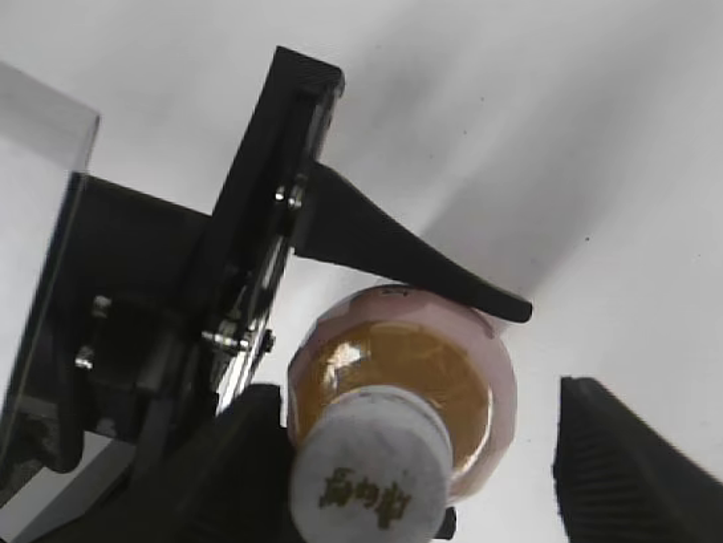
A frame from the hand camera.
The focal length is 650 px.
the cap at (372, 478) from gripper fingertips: 1.3 centimetres
